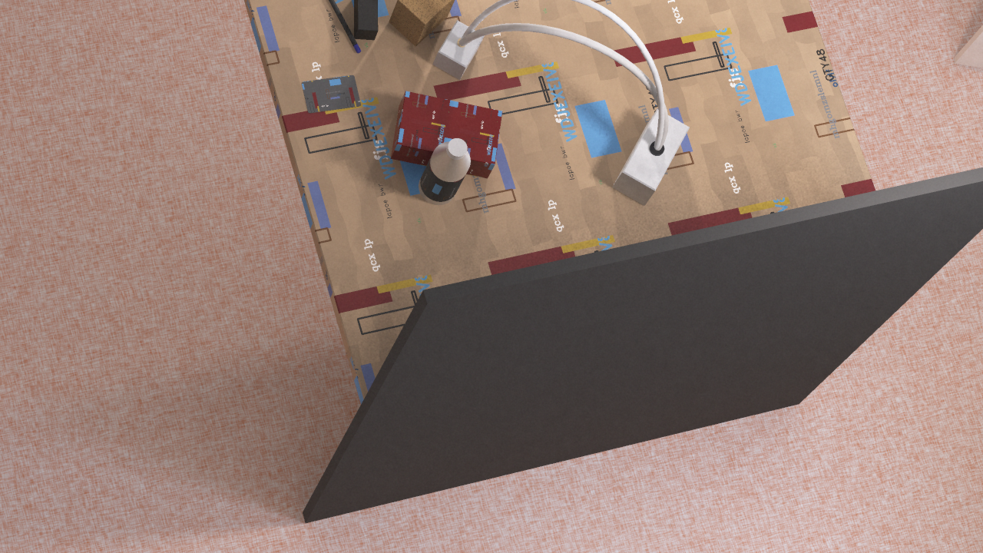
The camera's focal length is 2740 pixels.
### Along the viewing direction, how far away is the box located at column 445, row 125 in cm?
roughly 426 cm

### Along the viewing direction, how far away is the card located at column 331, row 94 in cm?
roughly 431 cm

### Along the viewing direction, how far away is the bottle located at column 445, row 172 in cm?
roughly 417 cm

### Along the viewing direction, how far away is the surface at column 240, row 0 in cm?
roughly 502 cm

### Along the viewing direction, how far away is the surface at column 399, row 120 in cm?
roughly 426 cm

